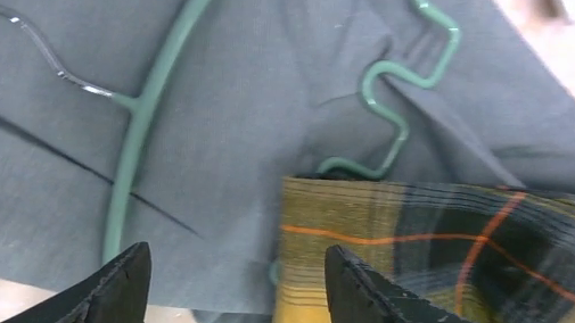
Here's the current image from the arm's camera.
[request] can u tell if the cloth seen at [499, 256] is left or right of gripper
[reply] right
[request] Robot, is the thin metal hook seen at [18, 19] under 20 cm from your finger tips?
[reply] yep
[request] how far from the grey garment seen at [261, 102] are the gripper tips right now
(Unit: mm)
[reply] 69 mm
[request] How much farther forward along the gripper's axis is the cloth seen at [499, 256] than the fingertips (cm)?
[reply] 1.0 cm
